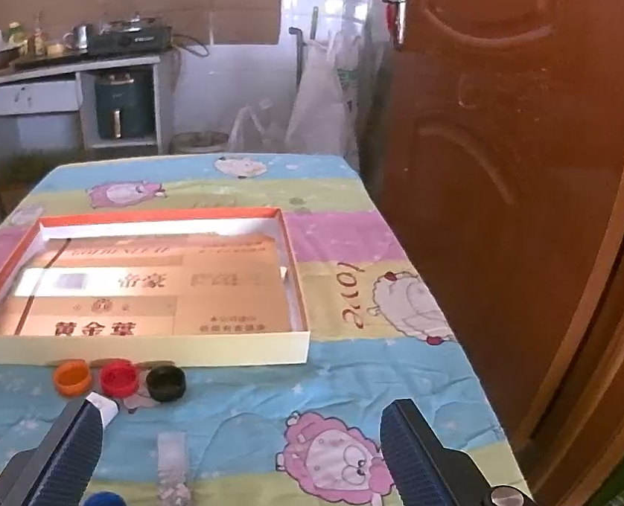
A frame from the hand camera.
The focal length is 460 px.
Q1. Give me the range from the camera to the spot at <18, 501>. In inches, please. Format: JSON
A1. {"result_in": 2.4}

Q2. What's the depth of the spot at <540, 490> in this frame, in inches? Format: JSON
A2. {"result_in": 25.5}

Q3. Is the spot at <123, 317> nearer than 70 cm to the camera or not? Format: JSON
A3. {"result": true}

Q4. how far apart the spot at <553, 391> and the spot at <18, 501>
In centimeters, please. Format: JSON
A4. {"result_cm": 75.3}

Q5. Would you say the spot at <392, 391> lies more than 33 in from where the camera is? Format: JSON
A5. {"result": false}

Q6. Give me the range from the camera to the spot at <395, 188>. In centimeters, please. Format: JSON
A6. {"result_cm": 124.5}

